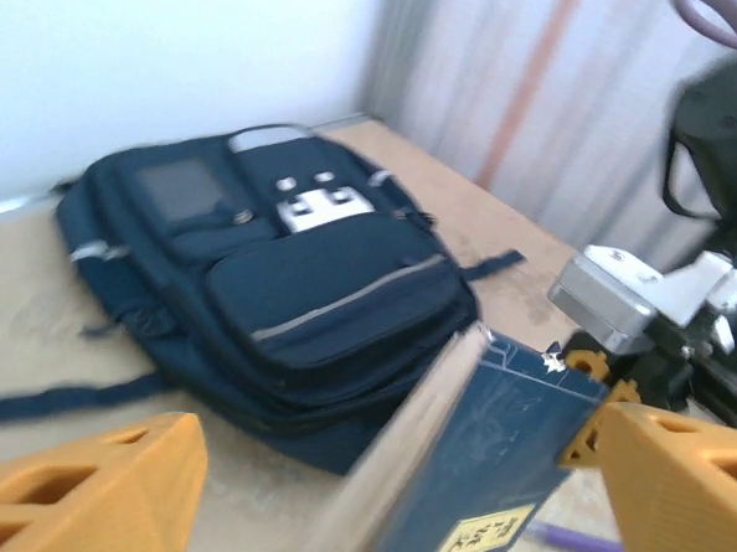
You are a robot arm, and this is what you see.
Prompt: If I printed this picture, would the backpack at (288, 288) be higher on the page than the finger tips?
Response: Yes.

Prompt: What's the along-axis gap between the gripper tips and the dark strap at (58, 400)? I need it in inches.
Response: About 8.4 inches along the axis.

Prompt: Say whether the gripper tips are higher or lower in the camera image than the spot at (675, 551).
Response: In the camera image, the gripper tips appear higher than the spot at (675, 551).

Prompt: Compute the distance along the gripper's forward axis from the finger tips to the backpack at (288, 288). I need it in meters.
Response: 0.318 meters more.

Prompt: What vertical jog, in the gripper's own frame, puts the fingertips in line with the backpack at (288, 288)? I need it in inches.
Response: The up/down offset of the backpack at (288, 288) from the tool axis, in the gripper's own frame, is 6.1 inches down.

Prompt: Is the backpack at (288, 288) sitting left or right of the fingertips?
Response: left

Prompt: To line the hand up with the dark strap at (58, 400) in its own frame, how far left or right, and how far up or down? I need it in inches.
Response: It's 10.4 inches to the left and 7.6 inches down.

